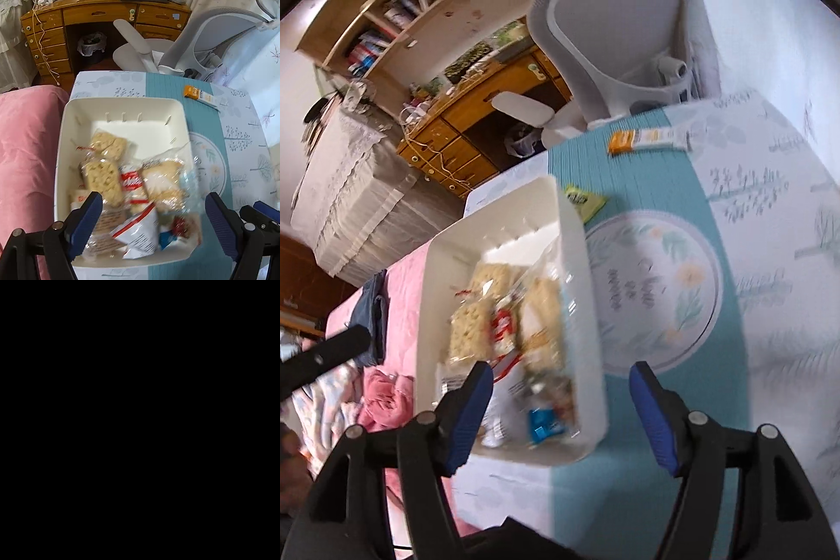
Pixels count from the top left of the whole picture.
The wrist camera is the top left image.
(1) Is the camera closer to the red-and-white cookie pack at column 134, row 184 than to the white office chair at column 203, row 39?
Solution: yep
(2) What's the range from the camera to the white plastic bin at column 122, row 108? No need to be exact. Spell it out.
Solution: thirty-four centimetres
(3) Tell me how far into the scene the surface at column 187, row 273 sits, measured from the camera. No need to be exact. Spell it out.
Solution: twenty-five centimetres
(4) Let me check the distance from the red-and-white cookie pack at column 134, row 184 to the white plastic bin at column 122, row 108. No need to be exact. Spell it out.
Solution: seventeen centimetres
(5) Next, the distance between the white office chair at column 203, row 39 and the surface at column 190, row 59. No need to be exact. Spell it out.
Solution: ten centimetres
